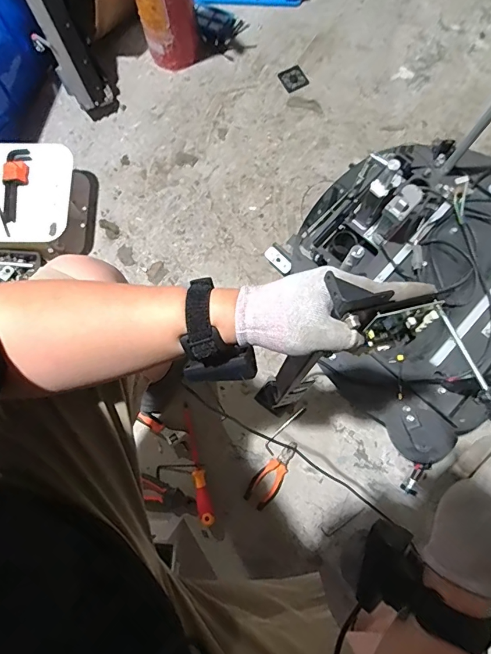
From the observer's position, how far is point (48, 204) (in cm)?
91.8

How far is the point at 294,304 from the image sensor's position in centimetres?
34.0

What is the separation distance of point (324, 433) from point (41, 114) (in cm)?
109.5

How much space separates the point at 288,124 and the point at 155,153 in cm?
35.5

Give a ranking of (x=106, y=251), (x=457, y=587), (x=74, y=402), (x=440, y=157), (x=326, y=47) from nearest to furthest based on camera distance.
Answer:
1. (x=457, y=587)
2. (x=74, y=402)
3. (x=440, y=157)
4. (x=106, y=251)
5. (x=326, y=47)

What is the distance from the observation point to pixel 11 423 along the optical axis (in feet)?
1.326

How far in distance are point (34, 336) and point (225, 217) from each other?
0.753 metres

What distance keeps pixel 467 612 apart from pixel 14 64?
4.607 feet

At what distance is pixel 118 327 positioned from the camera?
0.350 metres

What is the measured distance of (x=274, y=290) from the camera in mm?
355

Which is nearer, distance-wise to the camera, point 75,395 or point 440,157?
point 75,395

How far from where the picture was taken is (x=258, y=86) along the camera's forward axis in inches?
43.32

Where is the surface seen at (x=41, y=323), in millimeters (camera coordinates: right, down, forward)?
(-168, -3, 341)

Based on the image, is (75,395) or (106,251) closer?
(75,395)

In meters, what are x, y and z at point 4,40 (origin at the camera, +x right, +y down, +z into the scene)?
(-0.583, -0.694, 1.001)

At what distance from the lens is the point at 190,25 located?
1.032 m

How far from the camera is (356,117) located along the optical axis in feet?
3.531

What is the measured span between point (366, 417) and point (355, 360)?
0.200 m

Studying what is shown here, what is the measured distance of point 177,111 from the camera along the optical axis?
109.0 cm

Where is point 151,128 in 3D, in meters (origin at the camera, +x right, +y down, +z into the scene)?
(-0.245, -0.517, 1.078)

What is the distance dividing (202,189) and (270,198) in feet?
0.571

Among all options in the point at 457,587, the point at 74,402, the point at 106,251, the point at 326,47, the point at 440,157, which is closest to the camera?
the point at 457,587

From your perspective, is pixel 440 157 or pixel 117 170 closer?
pixel 440 157
